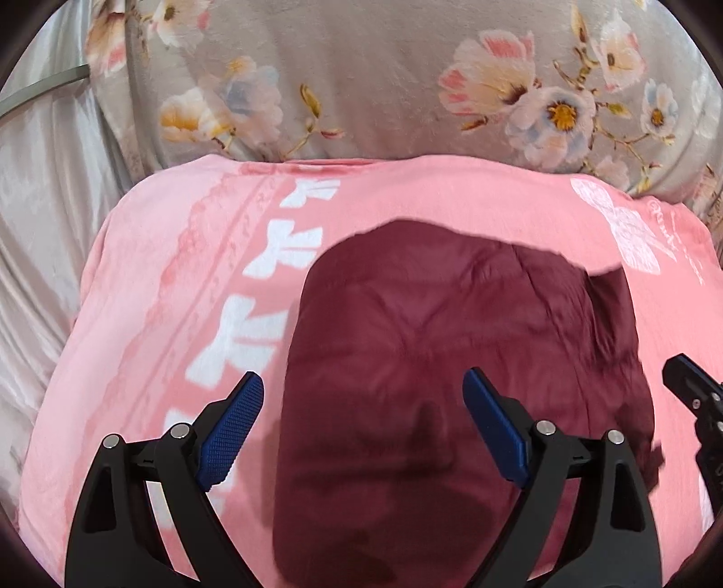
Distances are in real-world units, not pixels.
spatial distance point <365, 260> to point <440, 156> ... 380 millimeters
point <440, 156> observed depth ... 471 millimeters
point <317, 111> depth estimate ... 411 millimeters
